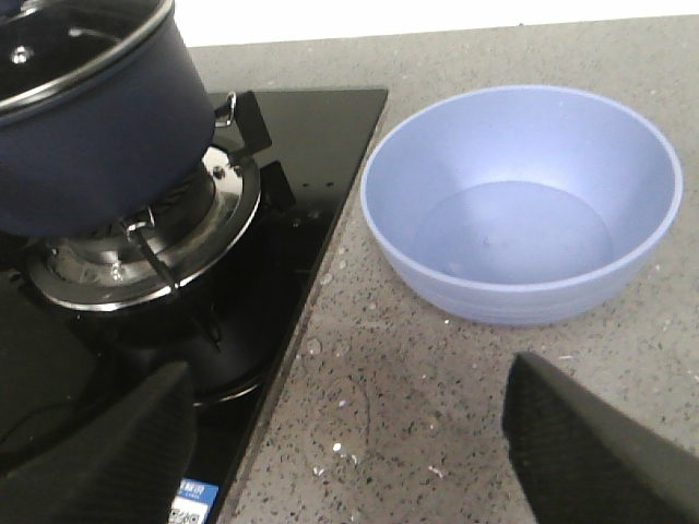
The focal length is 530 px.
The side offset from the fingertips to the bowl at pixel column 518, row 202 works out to 101 millimetres right.
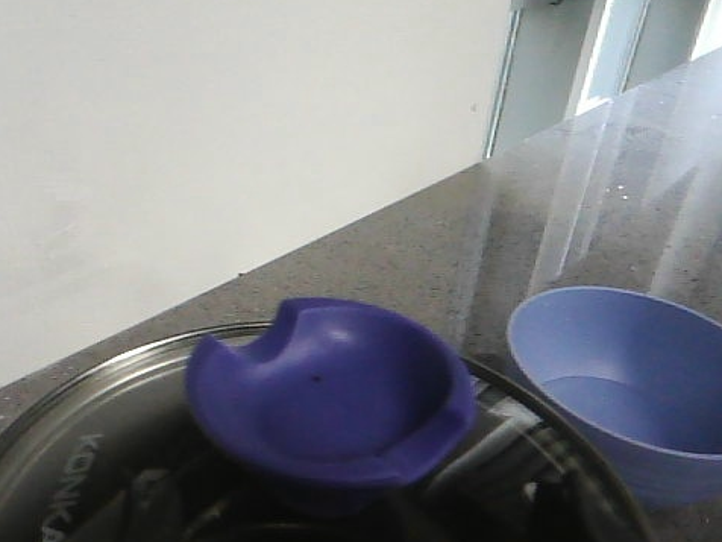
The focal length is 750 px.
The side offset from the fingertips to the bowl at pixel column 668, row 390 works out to 189 millimetres right.
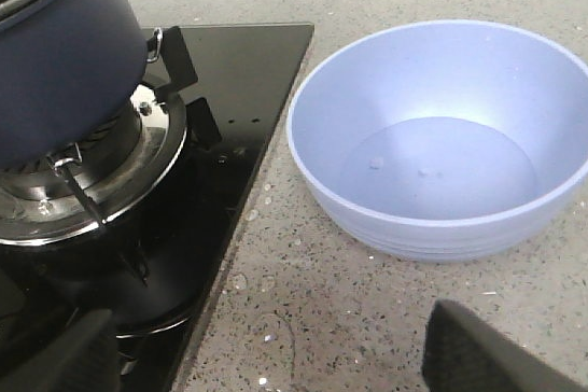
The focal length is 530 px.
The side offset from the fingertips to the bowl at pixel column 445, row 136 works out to 105 millimetres right.
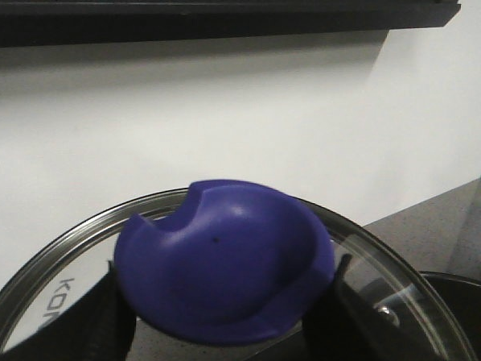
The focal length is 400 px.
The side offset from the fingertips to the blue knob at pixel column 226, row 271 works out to 1 millimetre right.
